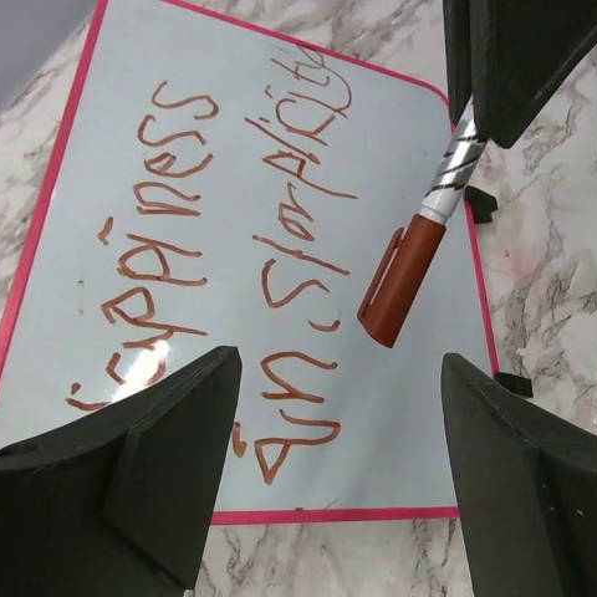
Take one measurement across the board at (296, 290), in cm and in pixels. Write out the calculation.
Physical span ≈ 27.9 cm
Edge pixels: (35, 216), (490, 346)
Span in the image = √((490 - 35)² + (346 - 216)²) = 473 px
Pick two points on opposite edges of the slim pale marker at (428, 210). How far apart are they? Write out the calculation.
Physical span ≈ 7.2 cm
Edge pixels: (371, 337), (473, 115)
Span in the image = √((473 - 371)² + (337 - 115)²) = 244 px
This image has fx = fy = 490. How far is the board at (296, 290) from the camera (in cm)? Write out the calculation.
Depth = focal length · physical span / span in the image = 490 · 27.9 / 473 = 28.9 cm
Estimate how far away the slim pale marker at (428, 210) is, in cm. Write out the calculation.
Depth = focal length · physical span / span in the image = 490 · 7.2 / 244 = 14.5 cm
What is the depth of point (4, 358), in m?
0.217
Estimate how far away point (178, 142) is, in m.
0.301
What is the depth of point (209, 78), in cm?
33.2
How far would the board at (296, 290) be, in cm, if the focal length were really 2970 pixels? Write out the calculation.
Depth = focal length · physical span / span in the image = 2970 · 27.9 / 473 = 175.2 cm
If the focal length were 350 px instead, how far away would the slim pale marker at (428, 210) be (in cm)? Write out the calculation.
Depth = focal length · physical span / span in the image = 350 · 7.2 / 244 = 10.3 cm
